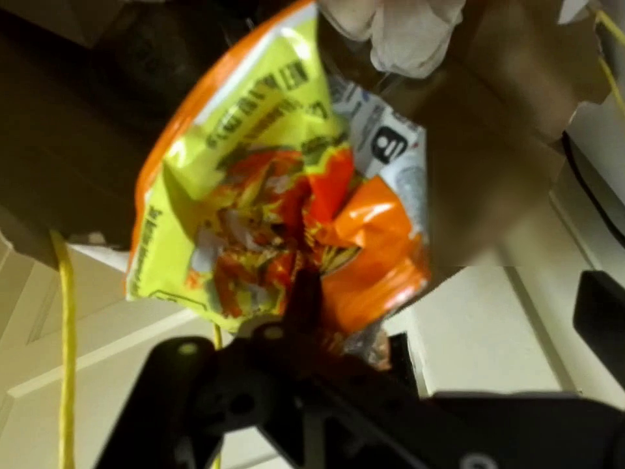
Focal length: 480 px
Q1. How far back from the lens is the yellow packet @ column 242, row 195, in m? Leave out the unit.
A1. 0.14

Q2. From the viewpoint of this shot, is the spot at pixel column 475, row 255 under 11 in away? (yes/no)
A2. No.

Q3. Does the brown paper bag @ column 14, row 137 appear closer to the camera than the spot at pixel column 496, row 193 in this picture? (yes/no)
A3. Yes.

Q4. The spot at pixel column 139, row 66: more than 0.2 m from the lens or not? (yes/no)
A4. Yes.

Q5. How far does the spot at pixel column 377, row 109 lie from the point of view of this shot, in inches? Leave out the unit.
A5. 5

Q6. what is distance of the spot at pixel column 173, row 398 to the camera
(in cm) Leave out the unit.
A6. 9

